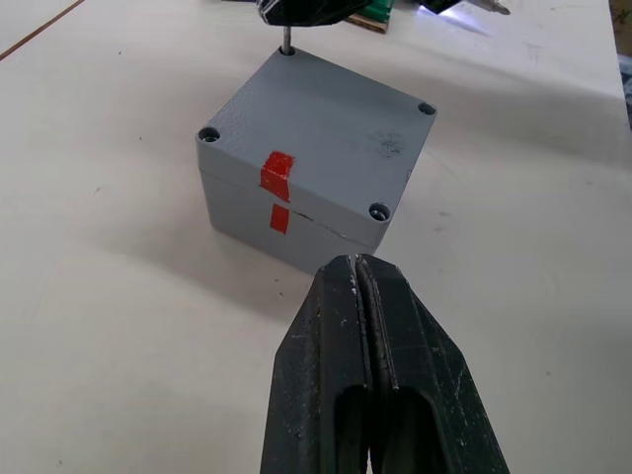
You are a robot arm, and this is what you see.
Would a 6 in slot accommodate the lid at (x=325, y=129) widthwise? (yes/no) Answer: yes
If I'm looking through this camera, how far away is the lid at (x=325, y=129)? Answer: 0.150 m.
